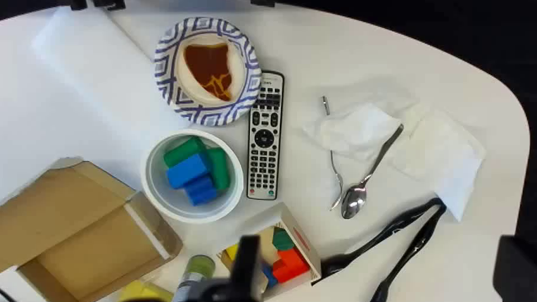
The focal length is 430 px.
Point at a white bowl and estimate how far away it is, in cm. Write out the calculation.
Position in the image: (169, 199)
Opposite edges: (161, 140), (225, 215)
Span in pixels = √((225 - 161)² + (215 - 140)²) = 99 px
True span ≈ 15.3 cm
Distance from the camera = focal length × true span / span in pixels = 430 × 15.3 / 99 = 66.5 cm
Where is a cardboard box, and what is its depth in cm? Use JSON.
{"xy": [77, 229], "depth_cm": 72.7}
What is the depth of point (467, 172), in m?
0.71
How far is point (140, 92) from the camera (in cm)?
66.2
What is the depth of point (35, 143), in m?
0.70
